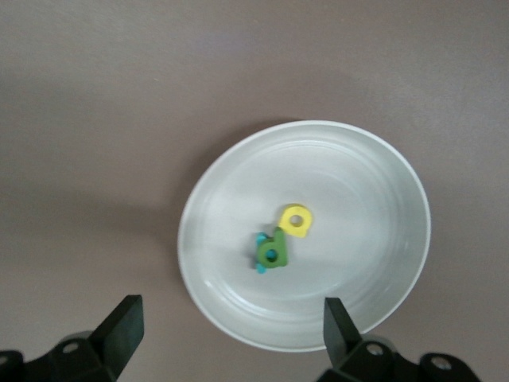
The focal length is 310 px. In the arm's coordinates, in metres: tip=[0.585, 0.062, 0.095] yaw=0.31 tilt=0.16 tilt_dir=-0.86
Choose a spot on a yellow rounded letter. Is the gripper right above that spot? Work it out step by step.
Yellow rounded letter: pixel (296, 221)
Spot straight below the gripper: (234, 235)
Gap right in the picture ≈ 0.050 m
Gap up in the picture ≈ 0.010 m
Picture right, in the arm's axes = (cos(yaw), sin(yaw)) = (cos(0.31), sin(0.31)) = (0.952, 0.305)
Picture up, in the arm's axes = (-sin(yaw), cos(yaw)) = (-0.305, 0.952)
Move = gap right × picture right + gap up × picture up = 0.050 × (0.952, 0.305) + 0.010 × (-0.305, 0.952) = (0.045, 0.025) m
Goal = tip + move = (0.585, 0.062) + (0.045, 0.025) = (0.630, 0.087) m
Length of the move = √(0.045² + 0.025²) = 0.051 m
Lined up (within 0.02 m)? 0.051 ≥ 0.02, so no
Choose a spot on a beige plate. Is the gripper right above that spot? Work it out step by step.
Beige plate: pixel (374, 238)
Spot straight below the gripper: (234, 235)
Gap right in the picture ≈ 0.119 m
Gap up in the picture ≈ -0.008 m
Picture right, in the arm's axes = (cos(yaw), sin(yaw)) = (cos(0.31), sin(0.31)) = (0.952, 0.305)
Picture up, in the arm's axes = (-sin(yaw), cos(yaw)) = (-0.305, 0.952)
Move = gap right × picture right + gap up × picture up = 0.119 × (0.952, 0.305) + (-0.008) × (-0.305, 0.952) = (0.116, 0.029) m
Goal = tip + move = (0.585, 0.062) + (0.116, 0.029) = (0.701, 0.091) m
Length of the move = √(0.116² + 0.029²) = 0.120 m
Lined up (within 0.02 m)? 0.120 ≥ 0.02, so no
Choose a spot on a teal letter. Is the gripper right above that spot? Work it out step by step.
Teal letter: pixel (260, 238)
Spot straight below the gripper: (234, 235)
Gap right in the picture ≈ 0.020 m
Gap up in the picture ≈ -0.002 m
Picture right, in the arm's axes = (cos(yaw), sin(yaw)) = (cos(0.31), sin(0.31)) = (0.952, 0.305)
Picture up, in the arm's axes = (-sin(yaw), cos(yaw)) = (-0.305, 0.952)
Move = gap right × picture right + gap up × picture up = 0.020 × (0.952, 0.305) + (-0.002) × (-0.305, 0.952) = (0.020, 0.004) m
Goal = tip + move = (0.585, 0.062) + (0.020, 0.004) = (0.605, 0.066) m
Length of the move = √(0.020² + 0.004²) = 0.02040 m
Lined up (within 0.02 m)? 0.02040 ≥ 0.02, so no
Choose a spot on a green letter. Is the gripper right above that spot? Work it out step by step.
Green letter: pixel (272, 253)
Spot straight below the gripper: (234, 235)
Gap right in the picture ≈ 0.030 m
Gap up in the picture ≈ -0.015 m
Picture right, in the arm's axes = (cos(yaw), sin(yaw)) = (cos(0.31), sin(0.31)) = (0.952, 0.305)
Picture up, in the arm's axes = (-sin(yaw), cos(yaw)) = (-0.305, 0.952)
Move = gap right × picture right + gap up × picture up = 0.030 × (0.952, 0.305) + (-0.015) × (-0.305, 0.952) = (0.033, -0.005) m
Goal = tip + move = (0.585, 0.062) + (0.033, -0.005) = (0.618, 0.057) m
Length of the move = √(0.033² + (-0.005)²) = 0.033 m
Lined up (within 0.02 m)? 0.033 ≥ 0.02, so no
